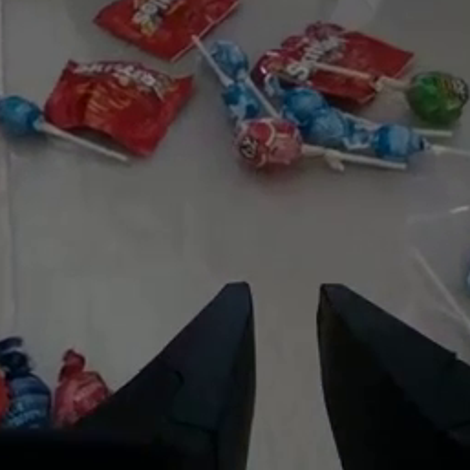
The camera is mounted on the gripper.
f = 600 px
<question>Compared to 2 centimetres, is the small red candy located at x=267, y=138 wider? True or false?</question>
<answer>True.</answer>
<question>I'd like the distance from the camera to the small red candy located at x=267, y=138. Measure in cm. A rough figure will do.</question>
<answer>Around 29 centimetres.</answer>
